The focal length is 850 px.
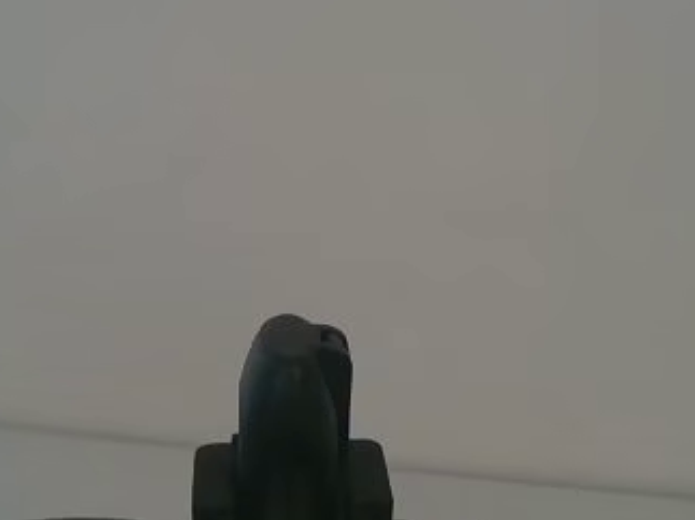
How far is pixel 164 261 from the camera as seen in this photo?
0.549m

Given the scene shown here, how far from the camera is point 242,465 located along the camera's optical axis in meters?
0.154

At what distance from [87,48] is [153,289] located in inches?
6.31

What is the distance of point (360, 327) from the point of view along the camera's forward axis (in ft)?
1.729

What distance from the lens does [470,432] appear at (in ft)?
1.751

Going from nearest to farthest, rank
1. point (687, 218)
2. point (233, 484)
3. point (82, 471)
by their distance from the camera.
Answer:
point (233, 484) → point (687, 218) → point (82, 471)

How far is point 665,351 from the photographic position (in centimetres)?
47.9

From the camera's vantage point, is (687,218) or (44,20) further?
(44,20)

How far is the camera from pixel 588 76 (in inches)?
17.21

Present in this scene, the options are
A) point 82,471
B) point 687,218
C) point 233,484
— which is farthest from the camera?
point 82,471

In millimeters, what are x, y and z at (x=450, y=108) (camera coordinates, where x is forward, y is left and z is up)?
(460, -53, 79)

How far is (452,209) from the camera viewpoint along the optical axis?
1.581ft

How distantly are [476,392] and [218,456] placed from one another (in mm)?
375

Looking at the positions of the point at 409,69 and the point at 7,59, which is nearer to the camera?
the point at 409,69

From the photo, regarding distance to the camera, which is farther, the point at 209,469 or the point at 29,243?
the point at 29,243

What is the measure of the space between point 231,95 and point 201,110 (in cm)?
2.2

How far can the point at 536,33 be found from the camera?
435 mm

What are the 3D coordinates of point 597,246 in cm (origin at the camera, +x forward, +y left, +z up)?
(46.7, -13.1, 0.7)

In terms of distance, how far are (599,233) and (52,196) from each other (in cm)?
34.3

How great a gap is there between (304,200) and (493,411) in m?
0.173

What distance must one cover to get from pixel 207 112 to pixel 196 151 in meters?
0.025

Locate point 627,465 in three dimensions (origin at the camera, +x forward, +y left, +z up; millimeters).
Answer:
(511, -164, -122)

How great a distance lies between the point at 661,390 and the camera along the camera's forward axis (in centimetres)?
48.8
